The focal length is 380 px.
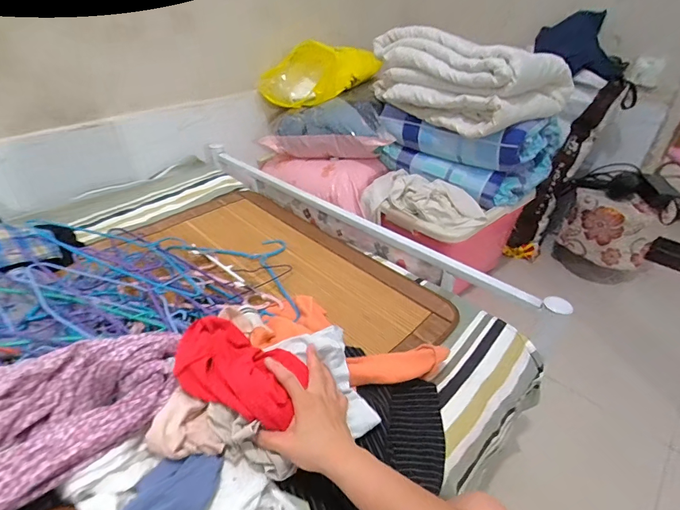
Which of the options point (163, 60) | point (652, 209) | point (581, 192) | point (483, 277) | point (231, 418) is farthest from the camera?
point (581, 192)

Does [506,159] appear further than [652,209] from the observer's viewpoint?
No

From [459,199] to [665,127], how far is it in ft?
3.817

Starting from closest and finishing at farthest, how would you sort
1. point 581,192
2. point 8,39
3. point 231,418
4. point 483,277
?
point 231,418, point 483,277, point 8,39, point 581,192

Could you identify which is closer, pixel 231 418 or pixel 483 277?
pixel 231 418

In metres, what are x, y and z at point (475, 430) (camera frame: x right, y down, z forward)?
(0.217, 0.282, 0.617)

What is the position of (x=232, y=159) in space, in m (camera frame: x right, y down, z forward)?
(-0.384, -0.341, 1.379)

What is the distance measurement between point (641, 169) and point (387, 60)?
119.1cm

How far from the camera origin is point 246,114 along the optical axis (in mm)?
1565

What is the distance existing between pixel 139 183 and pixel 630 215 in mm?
1783

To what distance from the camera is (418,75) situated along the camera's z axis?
4.134ft

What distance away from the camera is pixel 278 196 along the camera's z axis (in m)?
1.255

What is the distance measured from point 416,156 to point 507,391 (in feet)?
3.191

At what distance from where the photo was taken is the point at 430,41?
1255mm

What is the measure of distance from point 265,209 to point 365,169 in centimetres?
50.8

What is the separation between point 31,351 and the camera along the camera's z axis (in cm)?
58.8

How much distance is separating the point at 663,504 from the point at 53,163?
1963 mm

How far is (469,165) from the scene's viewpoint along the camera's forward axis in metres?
1.294

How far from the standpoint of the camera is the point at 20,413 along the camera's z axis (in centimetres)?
43.8

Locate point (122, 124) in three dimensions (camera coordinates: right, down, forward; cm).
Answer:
(-71.8, -43.1, 126.8)

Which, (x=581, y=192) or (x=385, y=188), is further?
(x=581, y=192)

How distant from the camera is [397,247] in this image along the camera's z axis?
3.131 feet

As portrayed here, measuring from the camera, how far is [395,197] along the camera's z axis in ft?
4.327
